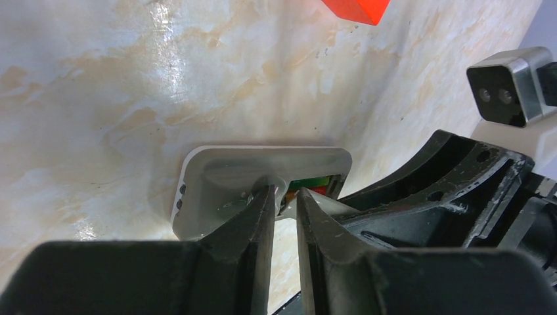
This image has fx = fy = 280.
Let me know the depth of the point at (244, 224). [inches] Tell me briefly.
It's about 3.7 inches away.
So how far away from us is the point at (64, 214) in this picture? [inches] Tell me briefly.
It's about 4.1 inches away.
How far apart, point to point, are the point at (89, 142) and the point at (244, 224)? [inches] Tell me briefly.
roughly 2.4 inches
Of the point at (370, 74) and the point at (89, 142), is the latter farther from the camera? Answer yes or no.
no
